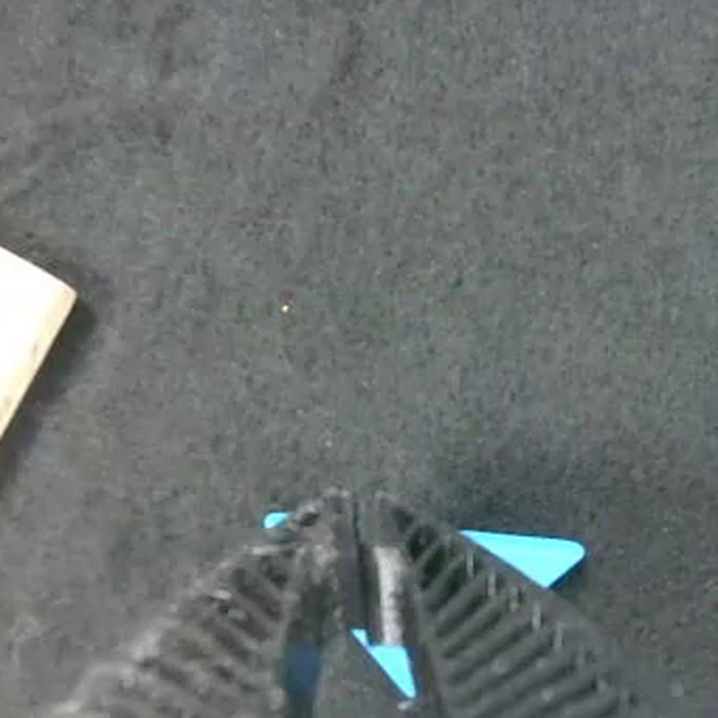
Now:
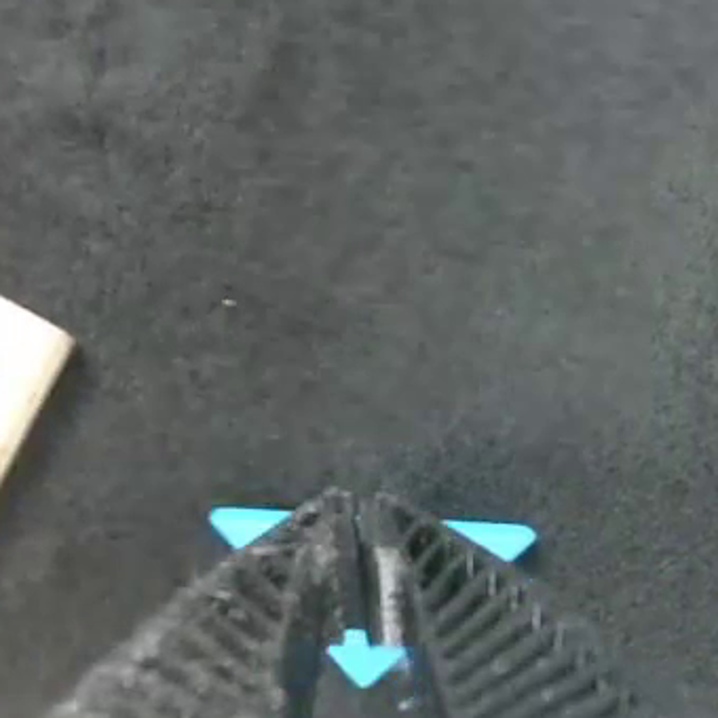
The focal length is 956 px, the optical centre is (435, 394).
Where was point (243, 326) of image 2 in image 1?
[300, 333]
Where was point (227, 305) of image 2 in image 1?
[284, 311]
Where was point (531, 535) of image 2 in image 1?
[579, 551]
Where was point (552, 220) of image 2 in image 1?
[608, 238]
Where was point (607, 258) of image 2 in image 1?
[661, 278]
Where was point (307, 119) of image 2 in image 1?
[369, 129]
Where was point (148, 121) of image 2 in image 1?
[212, 126]
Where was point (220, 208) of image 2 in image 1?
[280, 214]
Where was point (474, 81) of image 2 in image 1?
[535, 97]
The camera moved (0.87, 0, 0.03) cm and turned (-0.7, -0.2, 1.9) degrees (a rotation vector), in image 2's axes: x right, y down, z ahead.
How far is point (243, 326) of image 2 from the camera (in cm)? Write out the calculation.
In image 1: (300, 333)
Lens distortion: small
Corrected for the turn = (300, 333) rotated by (0.7, 0.2, -1.9) degrees = (301, 326)
Shift in x = 301 − 243 = 58 px
Pixels from centre = 301 − 435 = -134 px
Depth = (focal length × move right − pixels from centre × move ahead) / shift = (956 × 0.87 − (-134) × 0.03) / 58 = (831.72 − (-4.02)) / 58 = 835.74 / 58 = 14.4 cm
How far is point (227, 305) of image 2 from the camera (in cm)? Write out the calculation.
In image 1: (284, 311)
Lens distortion: small
Corrected for the turn = (284, 311) rotated by (0.7, 0.2, -1.9) degrees = (284, 304)
Shift in x = 284 − 227 = 57 px
Pixels from centre = 284 − 435 = -151 px
Depth = (focal length × move right − pixels from centre × move ahead) / shift = (956 × 0.87 − (-151) × 0.03) / 57 = (831.72 − (-4.53)) / 57 = 836.25 / 57 = 14.7 cm
